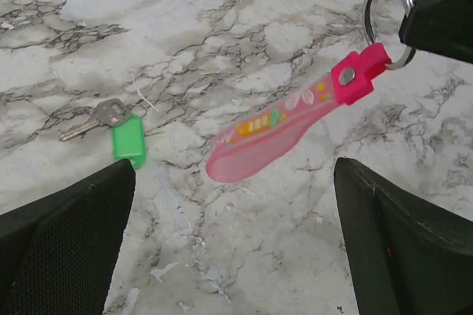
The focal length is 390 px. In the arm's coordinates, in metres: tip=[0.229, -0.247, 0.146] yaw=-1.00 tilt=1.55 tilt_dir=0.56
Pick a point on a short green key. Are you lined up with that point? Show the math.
Short green key: at (127, 141)
Going straight down, the gripper lands at: (162, 271)
Error right in the picture ≈ -0.038 m
Error up in the picture ≈ 0.086 m
Picture right, in the arm's axes = (cos(yaw), sin(yaw)) = (cos(-1.00), sin(-1.00)) = (0.540, -0.841)
Picture up, in the arm's axes = (-sin(yaw), cos(yaw)) = (0.841, 0.540)
Move = error right × picture right + error up × picture up = -0.038 × (0.540, -0.841) + 0.086 × (0.841, 0.540) = (0.052, 0.078) m
Goal = tip + move = (0.229, -0.247) + (0.052, 0.078) = (0.281, -0.169) m
Length of the move = √(0.052² + 0.078²) = 0.094 m
Lined up (within 0.02 m)? 0.094 ≥ 0.02, so no
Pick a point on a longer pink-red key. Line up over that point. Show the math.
Longer pink-red key: at (274, 130)
Going straight down, the gripper lands at: (162, 271)
Error right in the picture ≈ 0.018 m
Error up in the picture ≈ 0.022 m
Picture right, in the arm's axes = (cos(yaw), sin(yaw)) = (cos(-1.00), sin(-1.00)) = (0.540, -0.841)
Picture up, in the arm's axes = (-sin(yaw), cos(yaw)) = (0.841, 0.540)
Move = error right × picture right + error up × picture up = 0.018 × (0.540, -0.841) + 0.022 × (0.841, 0.540) = (0.028, -0.003) m
Goal = tip + move = (0.229, -0.247) + (0.028, -0.003) = (0.257, -0.250) m
Length of the move = √(0.028² + (-0.003)²) = 0.028 m
Lined up to begin with (within 0.02 m)? 0.028 ≥ 0.02, so no
